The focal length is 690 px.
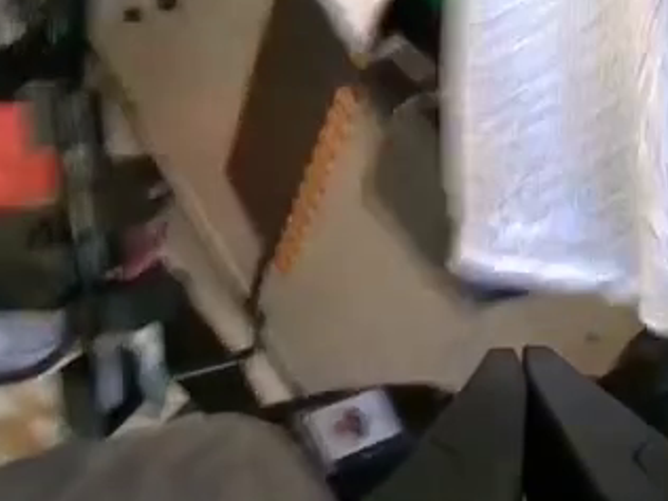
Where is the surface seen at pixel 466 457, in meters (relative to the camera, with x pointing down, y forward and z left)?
(0.020, 0.066, -0.013)

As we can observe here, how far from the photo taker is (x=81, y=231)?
1.130 feet

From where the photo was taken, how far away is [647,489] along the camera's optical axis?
0.058m

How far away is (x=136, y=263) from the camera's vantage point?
1.178ft

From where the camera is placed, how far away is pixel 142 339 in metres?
0.371

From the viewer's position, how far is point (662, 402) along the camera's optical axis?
165mm

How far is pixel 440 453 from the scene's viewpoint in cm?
6.7

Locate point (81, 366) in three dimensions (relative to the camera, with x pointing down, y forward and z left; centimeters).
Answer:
(5.7, 36.2, 12.1)

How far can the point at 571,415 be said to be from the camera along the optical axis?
0.075m

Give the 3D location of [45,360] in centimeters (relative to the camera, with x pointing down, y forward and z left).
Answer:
(5.3, 35.6, 13.5)

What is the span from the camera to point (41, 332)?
0.355 m

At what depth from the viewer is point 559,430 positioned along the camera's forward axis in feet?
0.246
